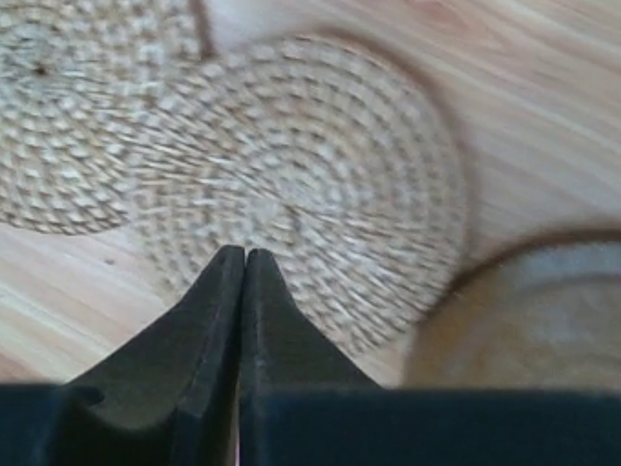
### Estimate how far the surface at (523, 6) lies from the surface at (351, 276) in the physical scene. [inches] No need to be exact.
3 inches.

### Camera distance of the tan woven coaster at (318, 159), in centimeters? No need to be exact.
20 centimeters.

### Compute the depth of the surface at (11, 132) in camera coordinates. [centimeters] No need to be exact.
21 centimeters.

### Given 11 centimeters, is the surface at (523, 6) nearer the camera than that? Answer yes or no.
No.

